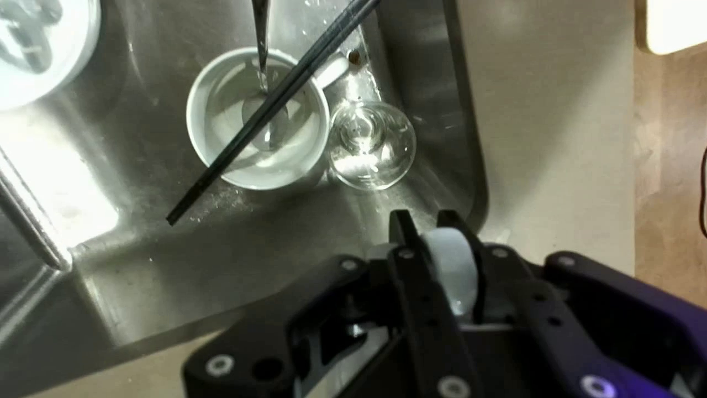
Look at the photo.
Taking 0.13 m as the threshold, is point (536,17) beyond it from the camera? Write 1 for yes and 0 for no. 1
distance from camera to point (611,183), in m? 0.255 m.
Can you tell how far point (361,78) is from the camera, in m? 0.388 m.
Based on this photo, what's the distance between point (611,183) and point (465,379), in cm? 23.6 cm.
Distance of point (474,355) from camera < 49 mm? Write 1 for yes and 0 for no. 0
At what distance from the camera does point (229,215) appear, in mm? 417 mm.
